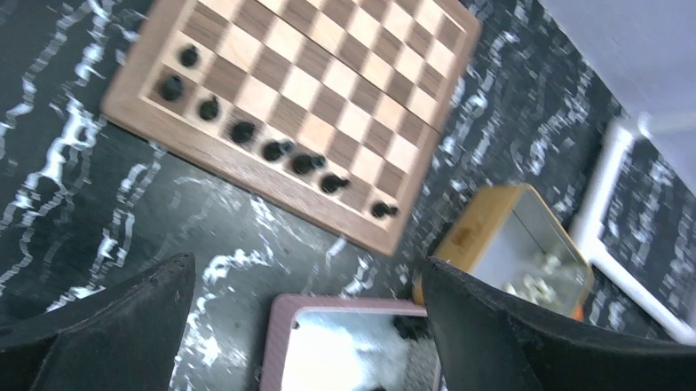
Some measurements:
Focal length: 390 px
Prompt: Where's the board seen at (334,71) relative to the claw, left or right?
Response: right

Prompt: Is the gap between the fingertips and the pawn seen at (307,163) smaller than 40 centimetres? Yes or no?
Response: Yes

Prompt: If the end effector travels 40 centimetres straight along where it's pointed, does it stop short of the board? Yes or no?
Response: No

